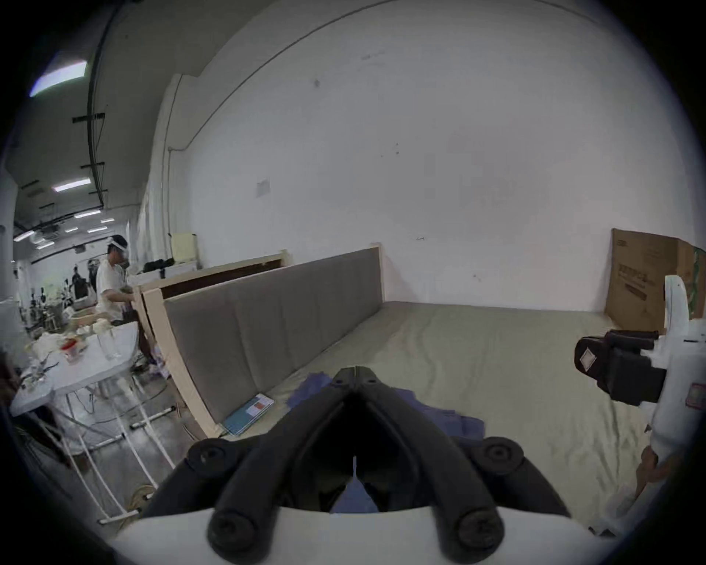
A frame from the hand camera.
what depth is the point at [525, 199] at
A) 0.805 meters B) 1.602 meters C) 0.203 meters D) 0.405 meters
A) 0.805 meters
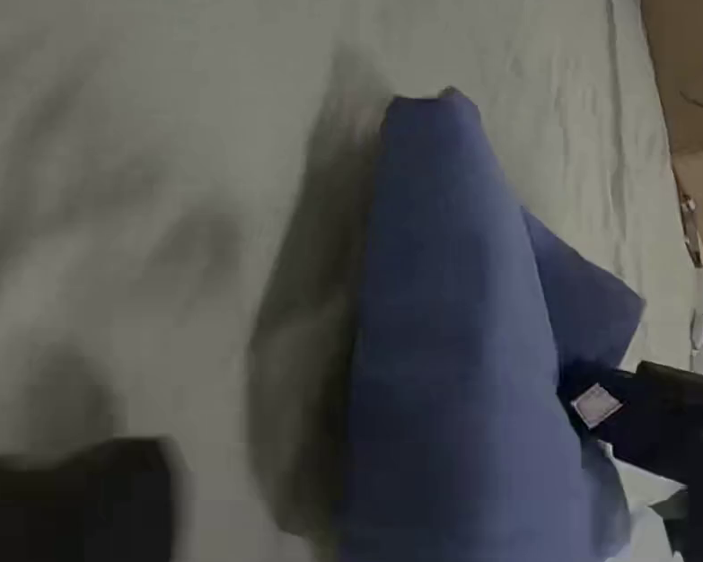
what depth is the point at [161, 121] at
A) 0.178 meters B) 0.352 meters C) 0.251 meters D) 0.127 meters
D) 0.127 meters
